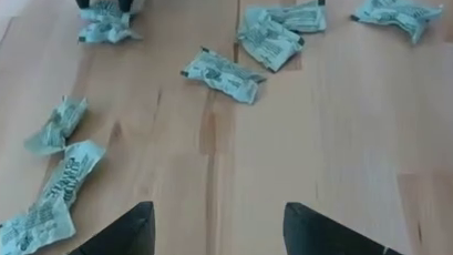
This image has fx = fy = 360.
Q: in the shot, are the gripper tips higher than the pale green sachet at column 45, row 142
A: No.
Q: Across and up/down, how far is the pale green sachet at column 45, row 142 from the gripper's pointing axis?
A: Shift 4.3 in left and 0.8 in down.
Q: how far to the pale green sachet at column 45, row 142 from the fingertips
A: 7.0 in from the fingertips.
